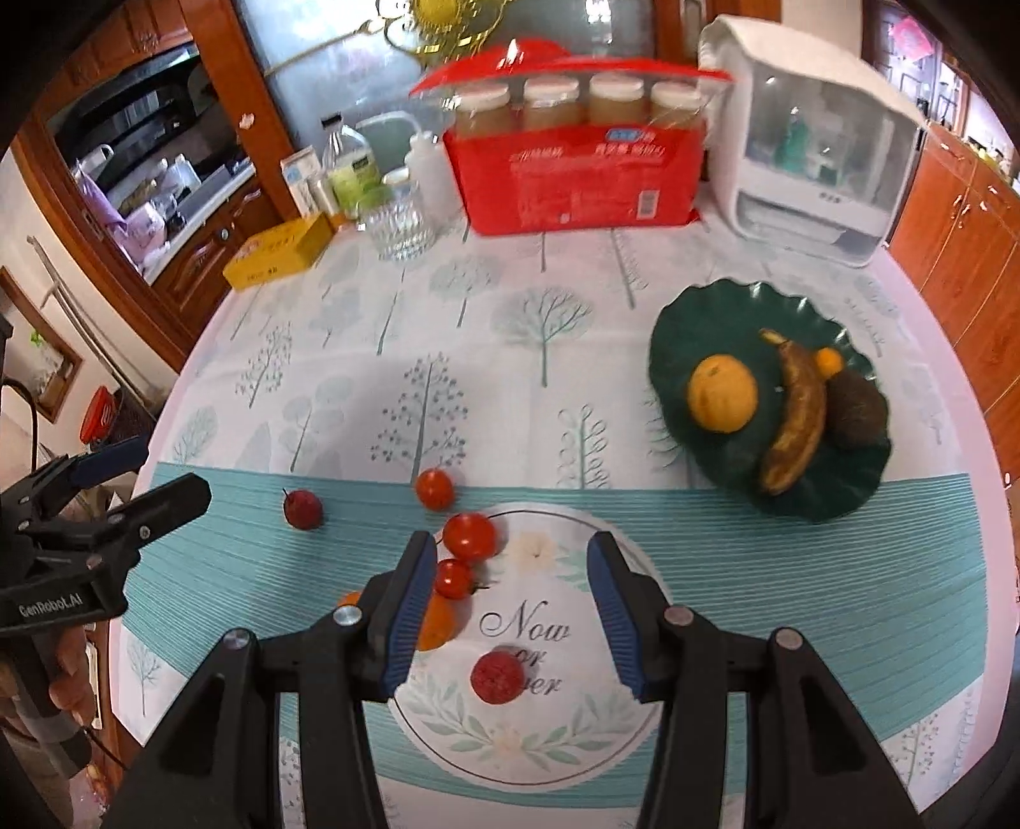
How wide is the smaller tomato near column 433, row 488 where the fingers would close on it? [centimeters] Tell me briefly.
2.7 centimetres
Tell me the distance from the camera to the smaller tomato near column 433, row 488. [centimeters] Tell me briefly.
I'd say 26.3 centimetres.
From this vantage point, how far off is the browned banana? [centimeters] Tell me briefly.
Somewhere near 22.2 centimetres.
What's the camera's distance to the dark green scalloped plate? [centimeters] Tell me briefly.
Roughly 30.9 centimetres.
